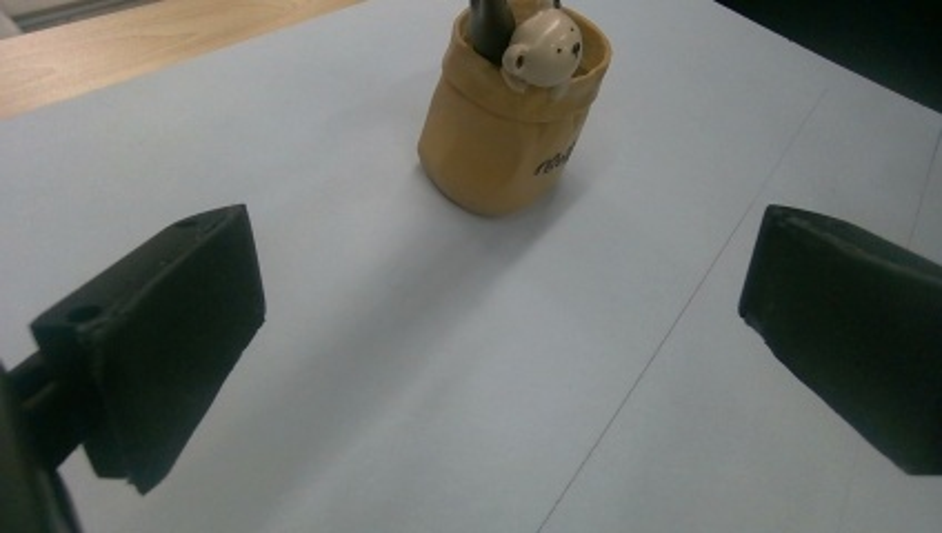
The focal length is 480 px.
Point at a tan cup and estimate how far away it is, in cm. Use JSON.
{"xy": [512, 123], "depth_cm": 20.5}
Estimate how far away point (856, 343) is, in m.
0.07
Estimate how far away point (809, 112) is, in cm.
38.3
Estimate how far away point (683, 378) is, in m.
0.22
